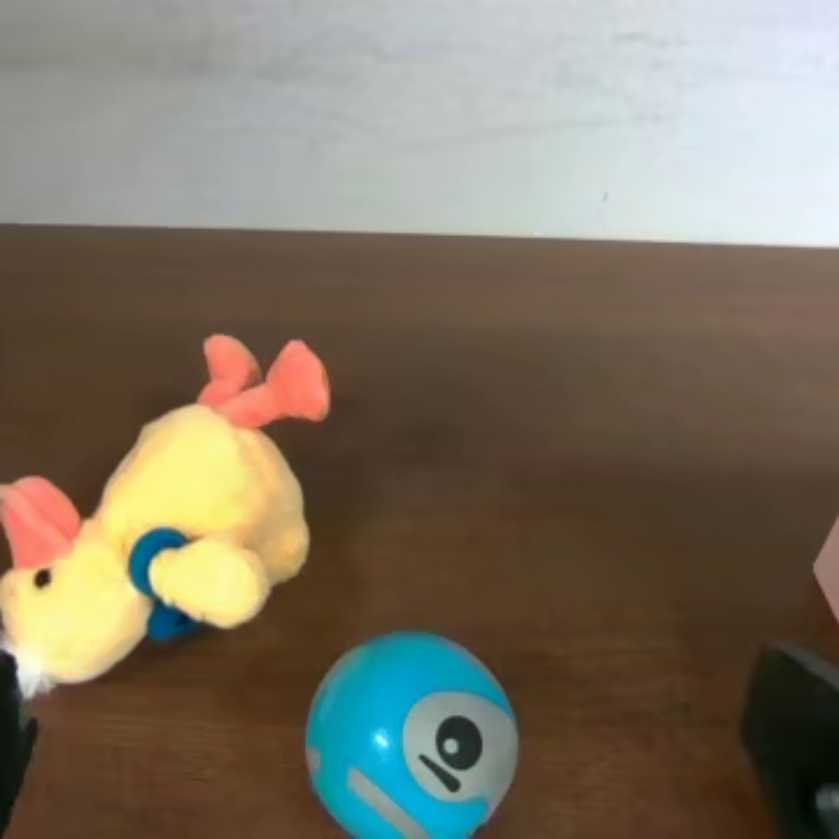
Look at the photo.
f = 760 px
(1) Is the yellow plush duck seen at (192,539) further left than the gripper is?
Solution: Yes.
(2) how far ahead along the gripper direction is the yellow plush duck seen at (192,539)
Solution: Approximately 144 millimeters.
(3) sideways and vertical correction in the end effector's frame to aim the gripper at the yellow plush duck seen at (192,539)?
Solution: Left: 69 millimeters and down: 78 millimeters.
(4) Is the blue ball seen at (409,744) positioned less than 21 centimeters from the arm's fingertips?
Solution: Yes.
